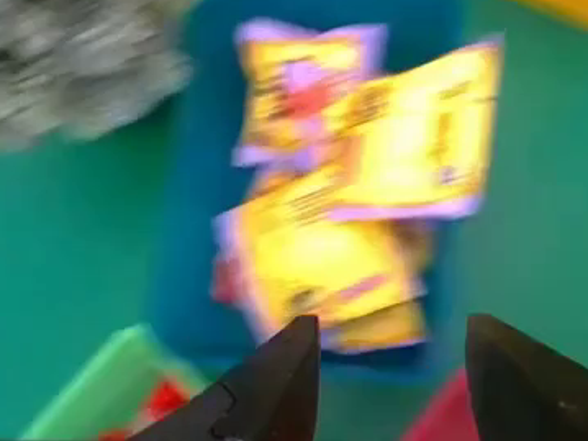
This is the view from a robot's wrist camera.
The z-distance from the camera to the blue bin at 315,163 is 10.8 in.
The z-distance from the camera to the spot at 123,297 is 11.9 in.
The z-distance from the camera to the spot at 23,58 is 9.0 in.
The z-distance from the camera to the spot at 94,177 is 12.8 in.
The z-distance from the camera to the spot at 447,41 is 9.9 in.
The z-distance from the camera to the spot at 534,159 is 11.2 in.
